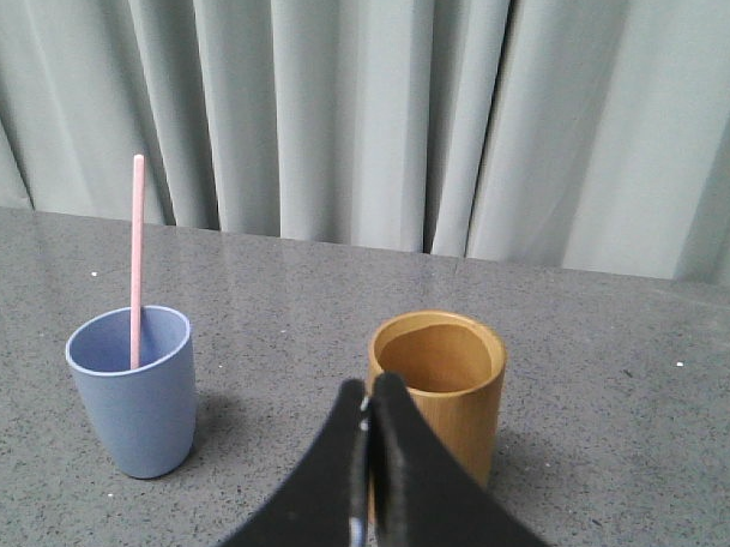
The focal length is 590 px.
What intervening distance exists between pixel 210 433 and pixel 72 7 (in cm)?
51.7

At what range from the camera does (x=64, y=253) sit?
72.3 cm

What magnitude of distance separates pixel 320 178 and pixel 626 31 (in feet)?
1.230

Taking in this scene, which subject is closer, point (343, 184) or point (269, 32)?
point (269, 32)

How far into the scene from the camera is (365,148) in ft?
2.307

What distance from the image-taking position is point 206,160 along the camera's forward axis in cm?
78.4

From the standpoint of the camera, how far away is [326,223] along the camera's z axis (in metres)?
0.774

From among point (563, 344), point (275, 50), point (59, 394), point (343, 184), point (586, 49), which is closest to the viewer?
point (59, 394)

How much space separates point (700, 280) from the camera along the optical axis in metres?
0.702

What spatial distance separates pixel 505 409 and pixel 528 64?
34.9cm

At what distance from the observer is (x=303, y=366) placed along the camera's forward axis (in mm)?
538

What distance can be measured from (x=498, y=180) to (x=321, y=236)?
0.794 feet

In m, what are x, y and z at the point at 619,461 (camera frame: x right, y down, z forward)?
(0.188, 0.139, 0.444)

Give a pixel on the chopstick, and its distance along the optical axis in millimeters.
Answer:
(136, 258), 412 millimeters

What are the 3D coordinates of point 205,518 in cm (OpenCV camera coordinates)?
(-10.6, 16.2, 39.8)

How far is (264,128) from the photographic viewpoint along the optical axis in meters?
0.748

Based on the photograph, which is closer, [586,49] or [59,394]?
[59,394]

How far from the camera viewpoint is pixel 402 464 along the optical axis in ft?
0.266
